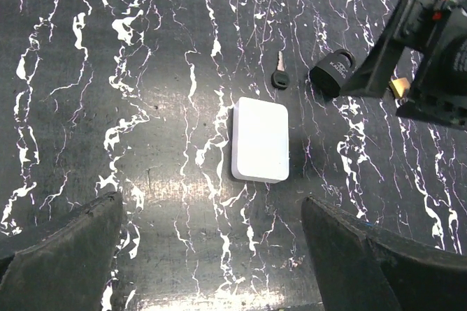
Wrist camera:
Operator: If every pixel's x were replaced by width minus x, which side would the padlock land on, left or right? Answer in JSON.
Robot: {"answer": "left"}
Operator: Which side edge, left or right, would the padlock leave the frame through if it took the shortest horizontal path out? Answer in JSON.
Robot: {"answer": "right"}
